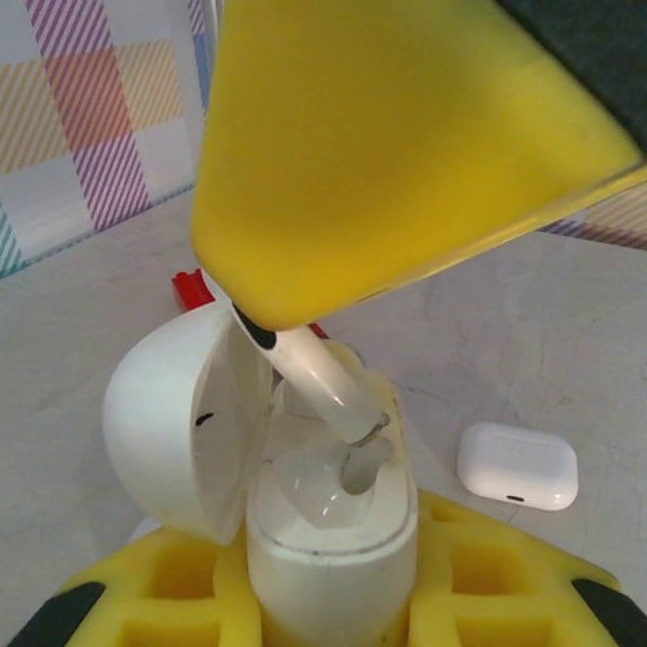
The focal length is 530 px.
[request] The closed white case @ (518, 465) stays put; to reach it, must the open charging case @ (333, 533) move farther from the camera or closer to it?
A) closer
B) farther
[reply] B
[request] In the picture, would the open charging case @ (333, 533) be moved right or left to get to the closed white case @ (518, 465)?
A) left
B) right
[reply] B
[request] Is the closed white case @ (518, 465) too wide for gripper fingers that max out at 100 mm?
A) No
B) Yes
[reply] A
